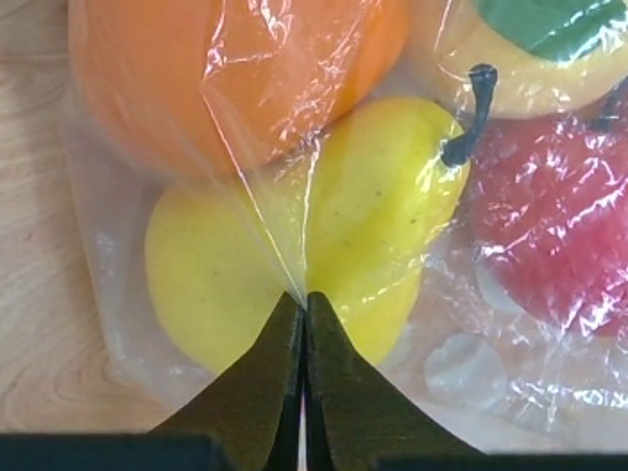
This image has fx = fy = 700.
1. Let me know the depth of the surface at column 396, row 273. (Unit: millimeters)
about 153 millimeters
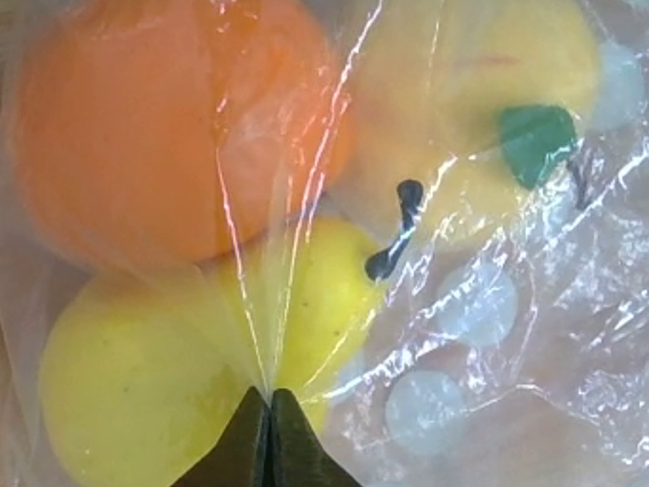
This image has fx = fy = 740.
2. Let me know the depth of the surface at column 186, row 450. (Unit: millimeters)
about 161 millimeters
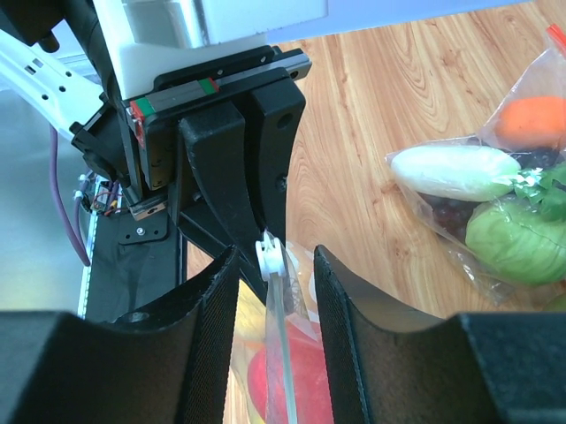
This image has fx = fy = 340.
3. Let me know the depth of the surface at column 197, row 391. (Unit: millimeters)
about 73 millimeters
